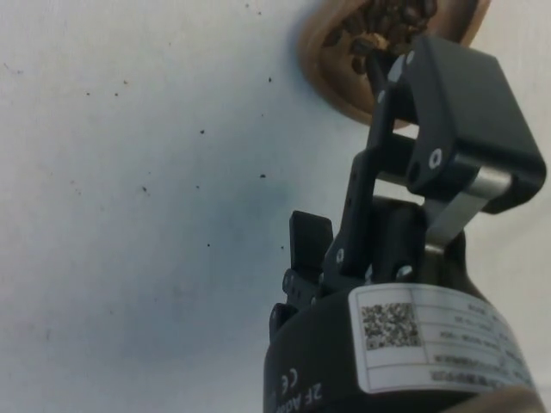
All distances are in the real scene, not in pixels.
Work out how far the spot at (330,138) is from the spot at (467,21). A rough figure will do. 0.09 m
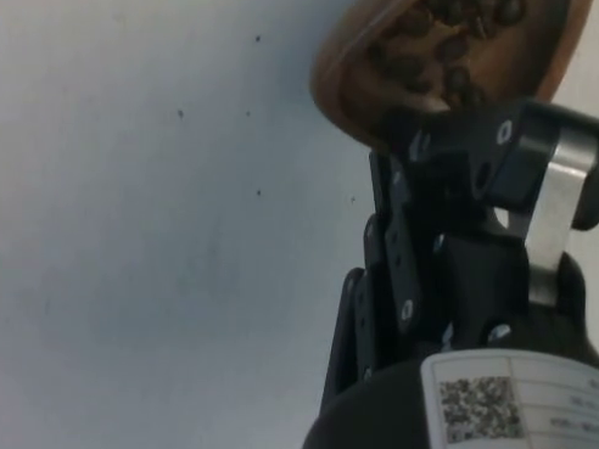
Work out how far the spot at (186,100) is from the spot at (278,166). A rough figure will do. 0.05 m
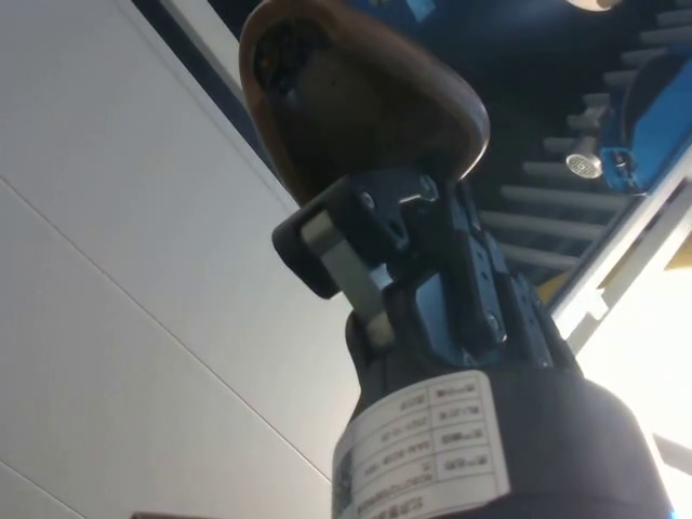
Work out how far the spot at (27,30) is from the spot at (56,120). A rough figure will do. 0.16 m
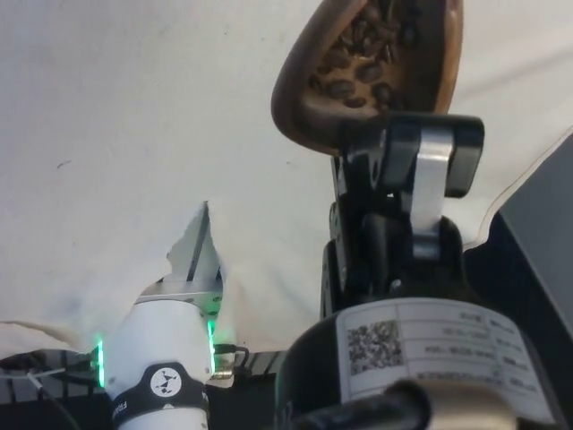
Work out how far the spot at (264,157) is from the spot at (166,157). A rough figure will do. 0.10 m
